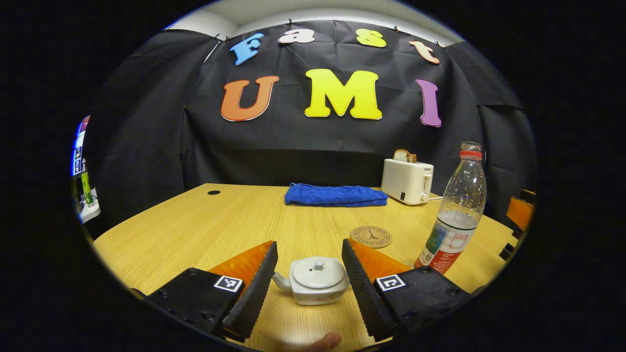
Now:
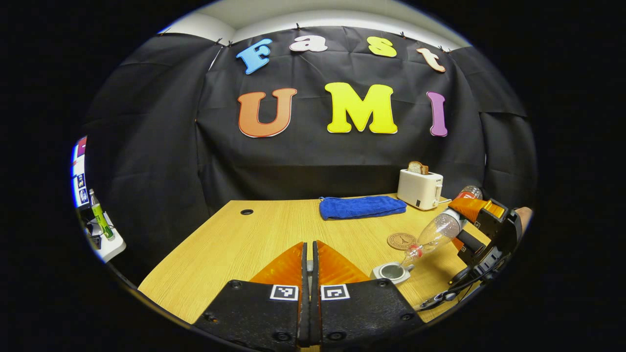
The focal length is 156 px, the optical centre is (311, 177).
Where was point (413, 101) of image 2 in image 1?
[401, 88]
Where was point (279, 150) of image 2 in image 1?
[255, 134]
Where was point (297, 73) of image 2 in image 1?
[282, 62]
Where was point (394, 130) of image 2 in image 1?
[378, 116]
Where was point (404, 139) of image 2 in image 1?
[390, 125]
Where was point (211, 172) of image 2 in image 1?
[192, 156]
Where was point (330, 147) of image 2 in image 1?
[307, 131]
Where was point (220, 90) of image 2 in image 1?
[211, 79]
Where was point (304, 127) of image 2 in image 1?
[282, 111]
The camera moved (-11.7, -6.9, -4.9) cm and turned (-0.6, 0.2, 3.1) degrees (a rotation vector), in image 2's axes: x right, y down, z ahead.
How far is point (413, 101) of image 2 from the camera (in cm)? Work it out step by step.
In image 1: (401, 88)
Lens distortion: too large to triangulate
Depth by eye ≈ 58.4 cm
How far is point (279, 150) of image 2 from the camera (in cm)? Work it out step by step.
In image 1: (255, 134)
Lens distortion: too large to triangulate
Depth by eye ≈ 67.4 cm
